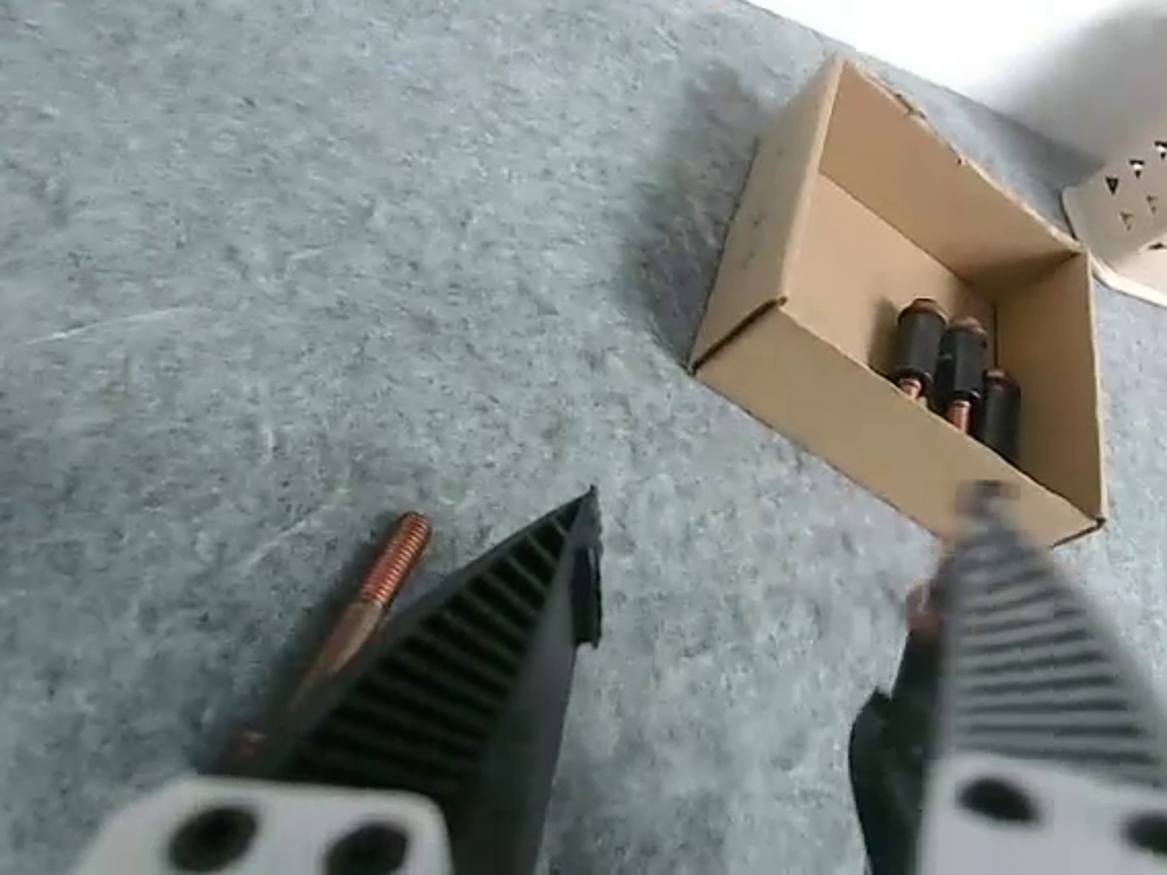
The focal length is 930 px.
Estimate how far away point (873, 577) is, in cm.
32.5
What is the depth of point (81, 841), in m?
0.177
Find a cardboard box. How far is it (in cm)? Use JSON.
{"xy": [861, 217], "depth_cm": 42.6}
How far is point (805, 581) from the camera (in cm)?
30.7
